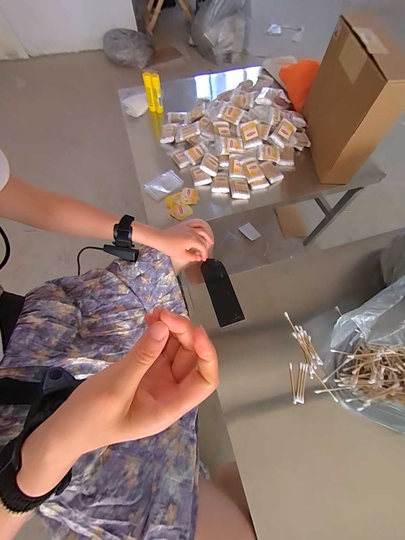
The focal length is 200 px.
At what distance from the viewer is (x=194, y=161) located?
0.649 m

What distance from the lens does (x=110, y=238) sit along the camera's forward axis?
421 mm

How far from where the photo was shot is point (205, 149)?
64.7 cm

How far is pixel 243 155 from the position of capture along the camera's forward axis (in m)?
0.627

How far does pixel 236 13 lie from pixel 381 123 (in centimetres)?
227.8

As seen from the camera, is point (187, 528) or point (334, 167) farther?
point (334, 167)

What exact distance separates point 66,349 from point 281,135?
0.814 meters

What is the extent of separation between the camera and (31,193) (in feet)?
1.039

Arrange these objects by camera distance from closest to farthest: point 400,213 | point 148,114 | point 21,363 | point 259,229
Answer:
point 21,363
point 148,114
point 259,229
point 400,213

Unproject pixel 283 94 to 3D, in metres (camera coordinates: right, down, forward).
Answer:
(0.325, -0.706, 0.795)

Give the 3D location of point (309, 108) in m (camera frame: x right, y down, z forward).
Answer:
(0.395, -0.598, 0.732)

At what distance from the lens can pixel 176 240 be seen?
1.466 ft

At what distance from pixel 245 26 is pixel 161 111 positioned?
2.035 metres

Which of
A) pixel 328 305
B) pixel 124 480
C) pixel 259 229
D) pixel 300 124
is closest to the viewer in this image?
pixel 124 480

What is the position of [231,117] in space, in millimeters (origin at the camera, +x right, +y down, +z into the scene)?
(92, -489, 633)

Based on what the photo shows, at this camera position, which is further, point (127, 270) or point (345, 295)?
point (345, 295)

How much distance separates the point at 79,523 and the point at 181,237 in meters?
0.484

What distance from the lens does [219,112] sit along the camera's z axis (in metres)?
0.646

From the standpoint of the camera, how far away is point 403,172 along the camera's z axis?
1.430m

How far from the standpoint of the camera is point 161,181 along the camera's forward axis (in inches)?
25.05

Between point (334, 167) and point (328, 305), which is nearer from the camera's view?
point (334, 167)

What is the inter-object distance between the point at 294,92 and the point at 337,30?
0.724 ft

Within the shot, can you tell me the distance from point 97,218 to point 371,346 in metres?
0.609
